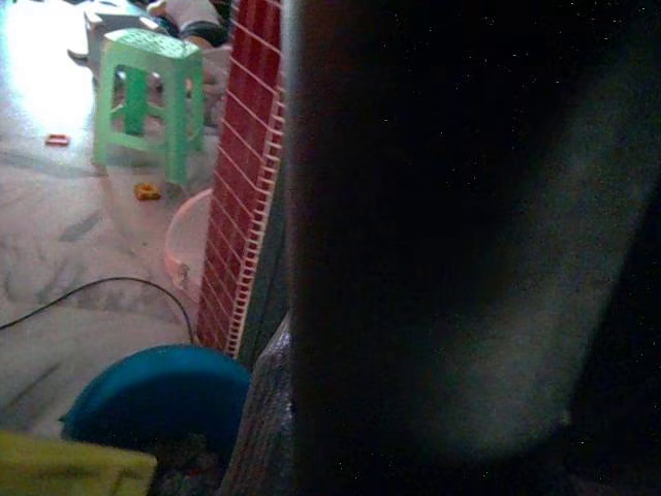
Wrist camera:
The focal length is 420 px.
[request] What's the depth of pixel (542, 330) in this frame? I need it in meters. Answer in JSON.
[reply] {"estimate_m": 0.054}
[request] how far is it pixel (238, 326) to pixel (216, 342)
I need it in meters. Answer in JSON.
[reply] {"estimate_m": 0.139}
[request] What's the distance to pixel (421, 299) from the camera position? I need it in meters. Answer in JSON.
[reply] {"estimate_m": 0.053}
[request] Estimate how far from the lens pixel (238, 326) is. I need it in meters. Answer in JSON.
[reply] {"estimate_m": 0.774}
